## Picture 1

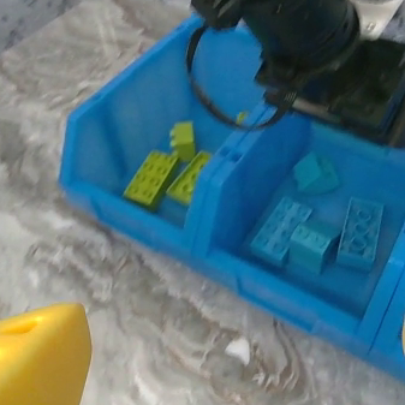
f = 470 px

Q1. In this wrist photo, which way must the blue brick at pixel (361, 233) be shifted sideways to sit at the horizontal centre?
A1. left

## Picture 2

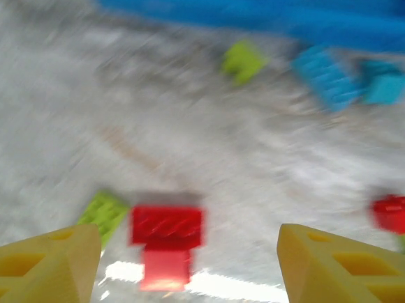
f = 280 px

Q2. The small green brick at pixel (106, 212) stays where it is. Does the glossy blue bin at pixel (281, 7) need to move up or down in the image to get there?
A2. down

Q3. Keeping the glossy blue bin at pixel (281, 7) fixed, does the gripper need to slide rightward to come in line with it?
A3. yes

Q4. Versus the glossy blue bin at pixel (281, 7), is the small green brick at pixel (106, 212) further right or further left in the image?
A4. left

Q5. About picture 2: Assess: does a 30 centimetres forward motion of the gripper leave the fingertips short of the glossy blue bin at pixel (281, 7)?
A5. no

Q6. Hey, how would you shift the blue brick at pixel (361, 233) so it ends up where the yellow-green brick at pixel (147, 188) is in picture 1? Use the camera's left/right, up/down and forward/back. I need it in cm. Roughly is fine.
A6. 21 centimetres left / 4 centimetres up / 4 centimetres forward

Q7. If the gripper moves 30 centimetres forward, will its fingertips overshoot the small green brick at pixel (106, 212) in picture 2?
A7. yes

